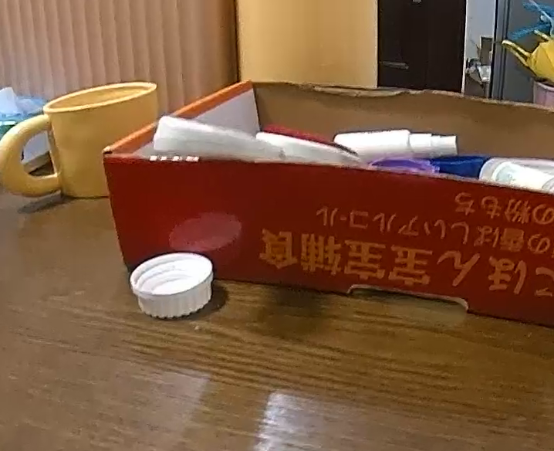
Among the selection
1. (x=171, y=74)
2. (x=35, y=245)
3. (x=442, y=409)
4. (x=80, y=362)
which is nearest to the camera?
(x=442, y=409)

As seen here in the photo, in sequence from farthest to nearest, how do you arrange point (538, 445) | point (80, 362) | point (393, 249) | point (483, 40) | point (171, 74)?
point (483, 40), point (171, 74), point (393, 249), point (80, 362), point (538, 445)

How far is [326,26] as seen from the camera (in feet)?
1.698

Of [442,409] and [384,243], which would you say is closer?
[442,409]

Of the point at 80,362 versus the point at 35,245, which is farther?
the point at 35,245

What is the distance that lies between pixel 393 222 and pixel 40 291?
19.8 centimetres

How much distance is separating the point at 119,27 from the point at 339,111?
0.252m

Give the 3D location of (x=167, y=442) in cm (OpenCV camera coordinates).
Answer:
(-4.1, 7.8, 19.7)

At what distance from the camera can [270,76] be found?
0.543 meters

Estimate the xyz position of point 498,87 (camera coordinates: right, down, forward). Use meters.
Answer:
(1.158, -0.790, 2.884)

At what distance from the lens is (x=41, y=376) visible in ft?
0.775

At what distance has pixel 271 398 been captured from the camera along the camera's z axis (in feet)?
0.716

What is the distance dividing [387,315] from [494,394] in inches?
2.73

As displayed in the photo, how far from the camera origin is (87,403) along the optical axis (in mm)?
219

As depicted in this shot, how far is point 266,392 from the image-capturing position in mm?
221

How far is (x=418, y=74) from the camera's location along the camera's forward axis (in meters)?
4.448

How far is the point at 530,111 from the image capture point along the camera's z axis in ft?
1.386

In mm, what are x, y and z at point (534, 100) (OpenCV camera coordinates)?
(1247, -679, 2629)

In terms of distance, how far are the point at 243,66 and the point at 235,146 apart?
33.0 centimetres

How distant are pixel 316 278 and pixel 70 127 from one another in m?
0.247

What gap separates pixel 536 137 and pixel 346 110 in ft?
0.511

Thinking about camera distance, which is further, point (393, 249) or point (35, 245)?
point (35, 245)

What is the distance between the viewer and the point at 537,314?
0.839 ft
